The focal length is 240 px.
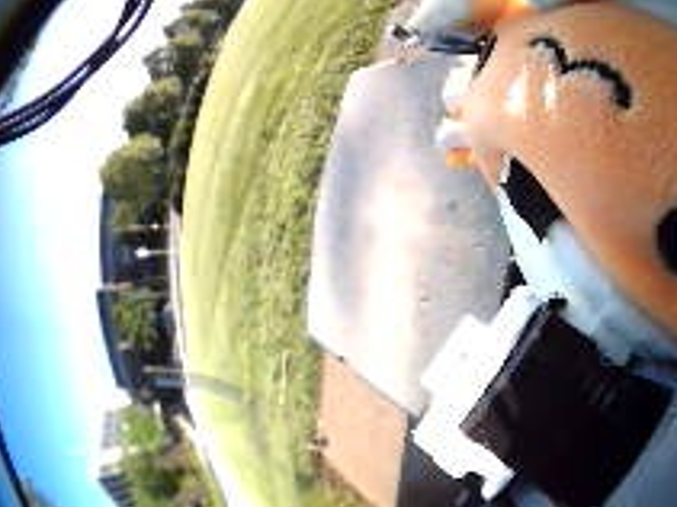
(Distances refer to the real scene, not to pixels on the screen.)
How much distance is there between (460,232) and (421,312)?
0.13 metres

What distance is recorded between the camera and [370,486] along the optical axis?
1.20 meters

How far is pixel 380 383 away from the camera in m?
0.39

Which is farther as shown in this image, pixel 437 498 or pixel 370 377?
pixel 437 498

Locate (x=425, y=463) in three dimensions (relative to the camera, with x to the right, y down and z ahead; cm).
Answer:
(38.9, 105.1, 88.3)

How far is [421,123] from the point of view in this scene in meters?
0.33

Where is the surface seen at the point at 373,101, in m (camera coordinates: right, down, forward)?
(0.051, -0.280, 0.410)

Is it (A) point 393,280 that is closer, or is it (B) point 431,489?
(A) point 393,280

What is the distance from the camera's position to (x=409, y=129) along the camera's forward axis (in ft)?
1.15

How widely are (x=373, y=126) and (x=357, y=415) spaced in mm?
1474

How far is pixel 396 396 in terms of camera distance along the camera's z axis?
36.2 centimetres

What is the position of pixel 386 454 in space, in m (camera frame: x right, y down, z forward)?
(0.226, 1.146, 1.089)

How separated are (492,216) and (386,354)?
0.892 ft

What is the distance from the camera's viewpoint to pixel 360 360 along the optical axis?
16.84 inches

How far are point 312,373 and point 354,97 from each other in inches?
64.62

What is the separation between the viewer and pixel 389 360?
0.37 m

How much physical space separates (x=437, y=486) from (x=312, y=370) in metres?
1.09

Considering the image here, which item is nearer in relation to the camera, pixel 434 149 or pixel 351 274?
pixel 434 149

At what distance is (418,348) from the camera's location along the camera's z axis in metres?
0.33

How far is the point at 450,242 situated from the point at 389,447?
4.412ft

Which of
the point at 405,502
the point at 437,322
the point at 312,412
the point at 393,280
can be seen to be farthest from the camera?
the point at 312,412

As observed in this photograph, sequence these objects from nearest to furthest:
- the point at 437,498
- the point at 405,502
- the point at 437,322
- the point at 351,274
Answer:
the point at 437,322
the point at 351,274
the point at 437,498
the point at 405,502

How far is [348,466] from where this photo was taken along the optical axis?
137.8 cm
